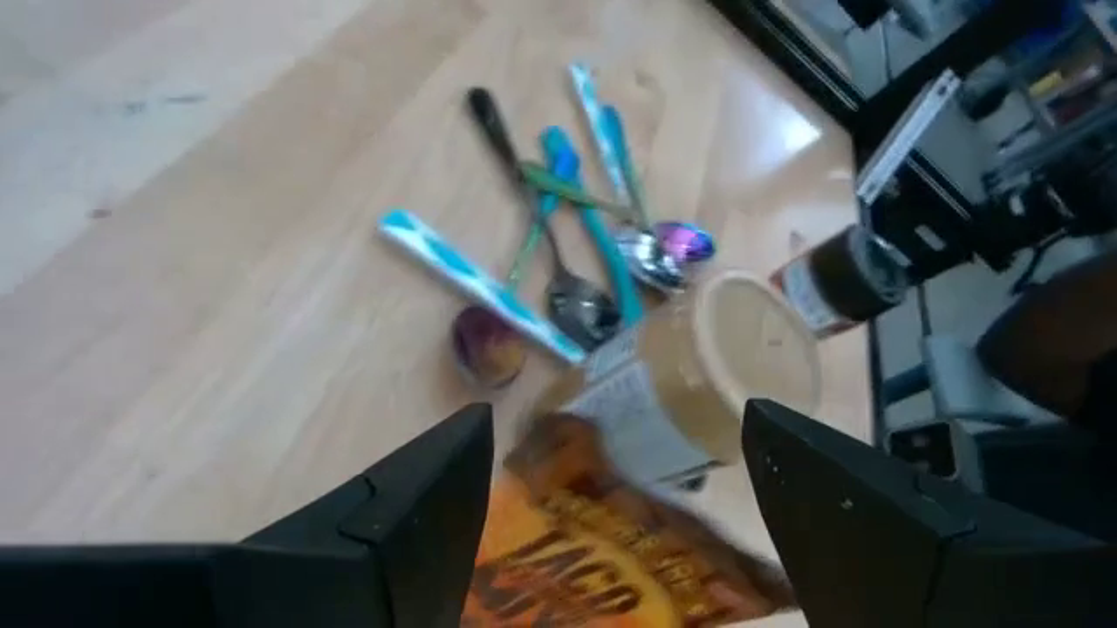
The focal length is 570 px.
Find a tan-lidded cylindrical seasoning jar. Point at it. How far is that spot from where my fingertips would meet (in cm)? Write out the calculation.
Where the fingertips would meet: at (615, 418), depth ≈ 11.0 cm
Tan-lidded cylindrical seasoning jar: at (719, 349), depth ≈ 16.0 cm
Ahead = object depth - fingertip depth = 16.0 - 11.0 = 5.0 cm
Right of the fingertips ≈ 3.4 cm
Down from the fingertips ≈ -1.1 cm
Straight-line distance = sqrt(ahead^2 + right^2 + down^2) = sqrt(5.0^2 + 3.4^2 + (-1.1)^2) = 6.1 cm
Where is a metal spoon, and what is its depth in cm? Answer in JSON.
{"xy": [583, 313], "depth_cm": 27.7}
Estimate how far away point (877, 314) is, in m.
0.266
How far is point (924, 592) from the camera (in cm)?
6.0
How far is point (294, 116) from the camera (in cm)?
24.8
